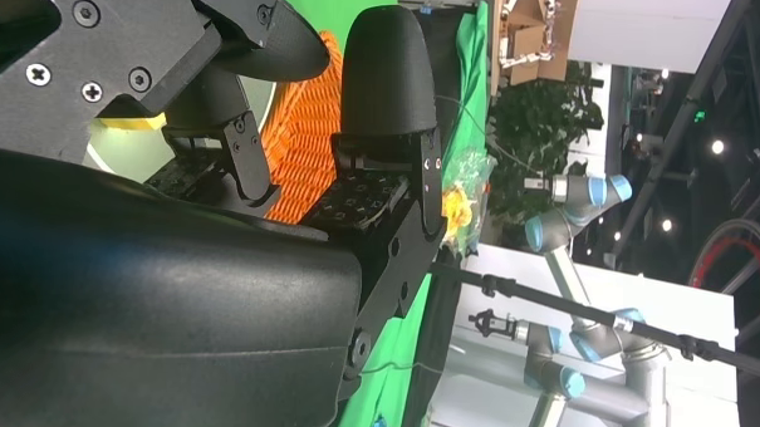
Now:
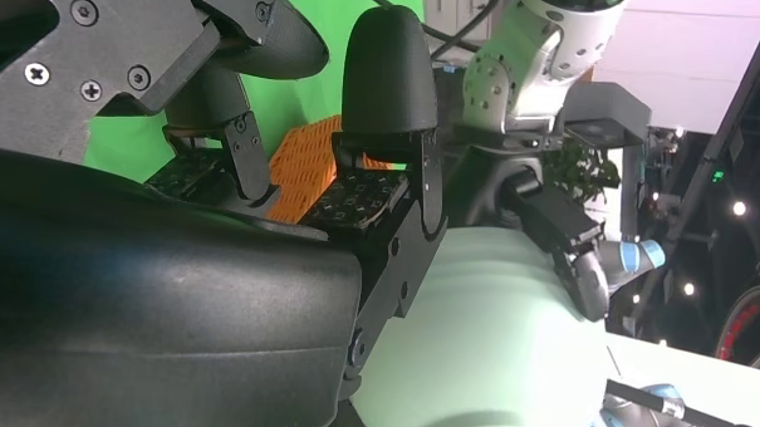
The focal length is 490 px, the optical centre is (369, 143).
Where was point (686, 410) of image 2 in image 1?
[636, 324]
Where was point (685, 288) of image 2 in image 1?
[663, 224]
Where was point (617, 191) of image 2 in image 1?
[601, 133]
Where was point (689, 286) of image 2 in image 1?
[667, 223]
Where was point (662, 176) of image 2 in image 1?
[647, 117]
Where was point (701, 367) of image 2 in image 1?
[672, 294]
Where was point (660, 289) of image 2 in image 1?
[640, 226]
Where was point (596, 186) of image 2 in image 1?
[579, 128]
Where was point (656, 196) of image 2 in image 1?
[640, 137]
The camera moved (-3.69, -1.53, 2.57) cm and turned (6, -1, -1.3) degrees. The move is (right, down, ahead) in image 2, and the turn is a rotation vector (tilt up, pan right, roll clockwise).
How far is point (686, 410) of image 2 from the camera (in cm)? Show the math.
Same point in image 1: (636, 324)
Lens distortion: small
Corrected for the turn = (636, 324) rotated by (-6, 1, 1.3) degrees = (655, 394)
Shift in x = 655 - 686 = -31 px
Pixels from centre = 655 - 369 = 286 px
Depth = (focal length · move right - pixels from centre · move ahead) / shift = (490 · (-3.69) - 286 · 2.57) / (-31) = (-1808.1 - 735.02) / (-31) = -2543.12 / (-31) = 82.0 cm
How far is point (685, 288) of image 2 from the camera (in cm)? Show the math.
Same point in image 1: (663, 224)
Lens distortion: small
Corrected for the turn = (663, 224) rotated by (-6, 1, 1.3) degrees = (679, 286)
Shift in x = 679 - 685 = -6 px, too small to triangulate
Estimated depth ≈ 474.3 cm
